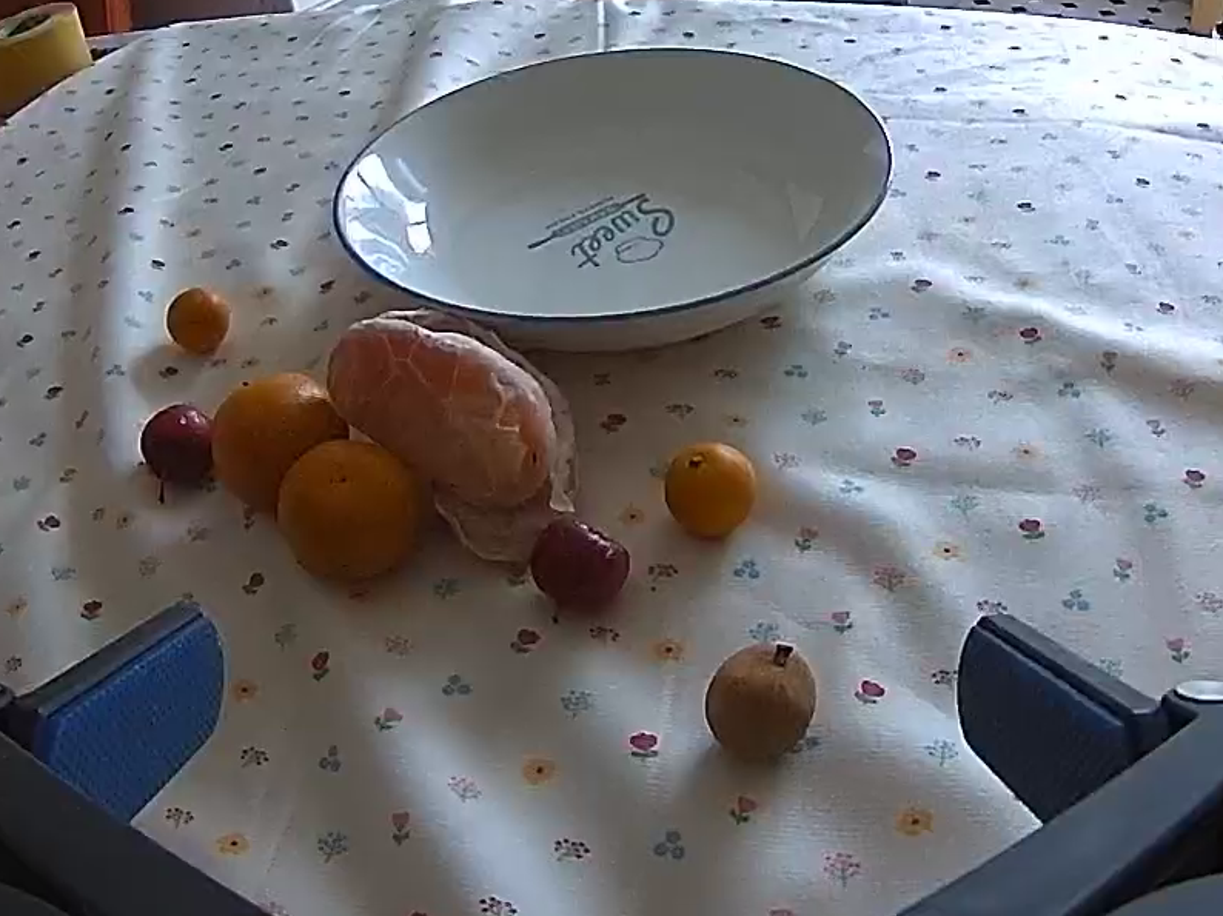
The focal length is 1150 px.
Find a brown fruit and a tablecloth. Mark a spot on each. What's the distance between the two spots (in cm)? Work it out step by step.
Brown fruit: at (761, 702), depth ~ 24.7 cm
Tablecloth: at (1092, 407), depth ~ 33.5 cm
Gap across the image ~ 13.4 cm
Depth gap = 33.5 - 24.7 = 8.8 cm
Straight-line distance = sqrt(gap across the image**2 + depth gap**2) = sqrt(13.4**2 + 8.8**2) = 16.0 cm
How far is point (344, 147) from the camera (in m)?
0.55
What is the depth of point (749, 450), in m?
0.34
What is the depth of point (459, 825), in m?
0.25
